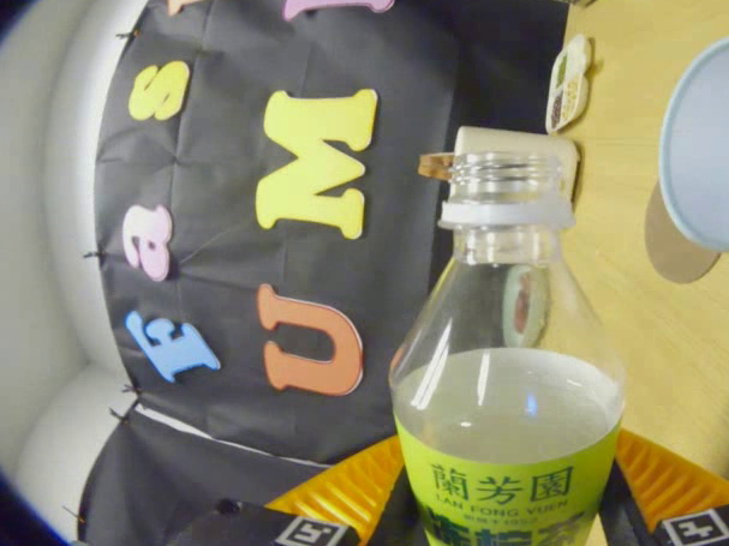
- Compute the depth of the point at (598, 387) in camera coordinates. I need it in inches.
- 2.8 in
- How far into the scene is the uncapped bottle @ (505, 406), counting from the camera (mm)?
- 74 mm
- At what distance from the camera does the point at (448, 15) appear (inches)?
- 24.0 in
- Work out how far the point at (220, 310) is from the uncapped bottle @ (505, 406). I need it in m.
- 1.053 m
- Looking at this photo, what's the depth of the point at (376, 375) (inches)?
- 36.5 in
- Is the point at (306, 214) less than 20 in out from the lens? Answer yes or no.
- no
